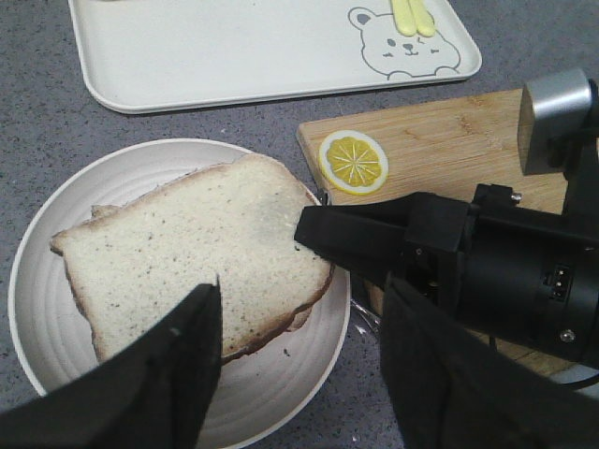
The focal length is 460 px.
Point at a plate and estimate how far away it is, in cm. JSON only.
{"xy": [267, 385], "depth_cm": 28.1}
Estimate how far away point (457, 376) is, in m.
0.08
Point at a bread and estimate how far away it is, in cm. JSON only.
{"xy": [221, 222], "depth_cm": 25.5}
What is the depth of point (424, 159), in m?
0.39
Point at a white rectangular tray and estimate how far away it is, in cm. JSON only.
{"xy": [154, 55], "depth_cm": 38.4}
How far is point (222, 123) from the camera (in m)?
0.37
